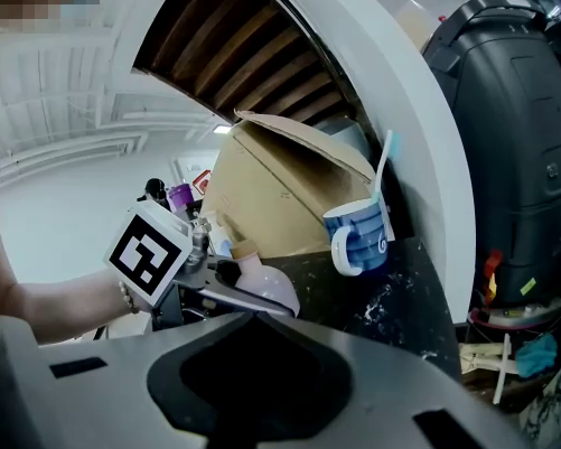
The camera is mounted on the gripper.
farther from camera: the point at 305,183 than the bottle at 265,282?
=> yes
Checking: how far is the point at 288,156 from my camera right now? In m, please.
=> approximately 0.332 m
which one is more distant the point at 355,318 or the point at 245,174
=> the point at 245,174
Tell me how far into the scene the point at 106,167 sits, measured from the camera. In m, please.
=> approximately 1.606 m
